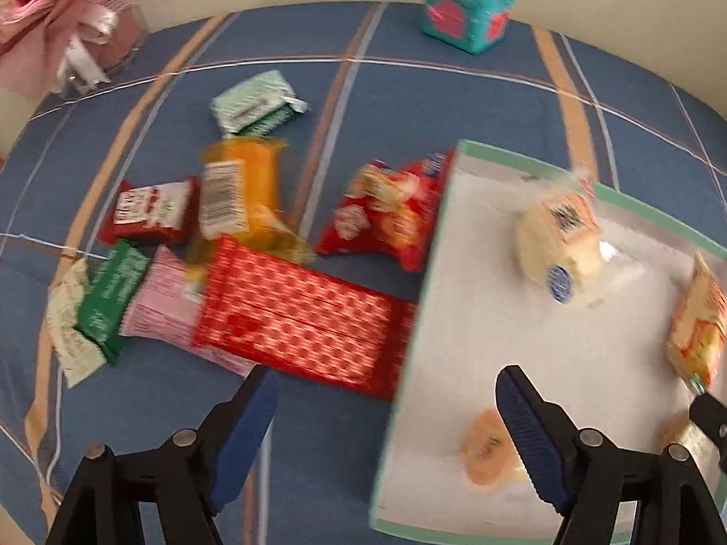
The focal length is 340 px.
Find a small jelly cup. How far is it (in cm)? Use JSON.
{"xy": [488, 448], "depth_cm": 15.0}
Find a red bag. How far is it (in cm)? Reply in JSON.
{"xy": [387, 211], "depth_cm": 16.7}
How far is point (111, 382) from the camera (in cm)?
17.6
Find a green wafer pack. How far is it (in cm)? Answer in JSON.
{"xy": [255, 104], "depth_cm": 22.0}
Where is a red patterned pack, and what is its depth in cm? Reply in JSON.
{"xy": [299, 316], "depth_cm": 16.7}
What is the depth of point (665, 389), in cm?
17.7
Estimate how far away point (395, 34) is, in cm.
28.6
